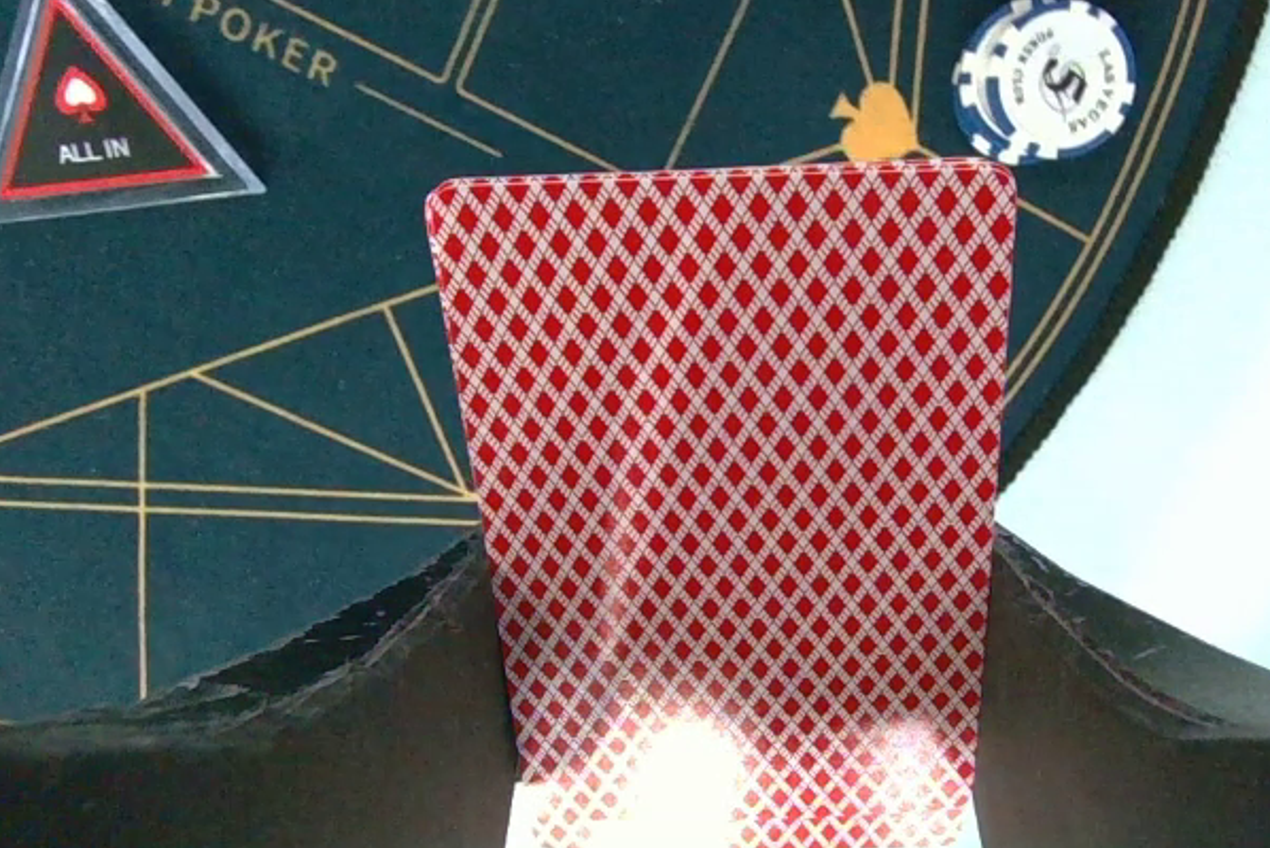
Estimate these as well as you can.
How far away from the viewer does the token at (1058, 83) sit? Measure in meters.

0.241 meters

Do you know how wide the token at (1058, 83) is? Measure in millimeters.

41 millimeters

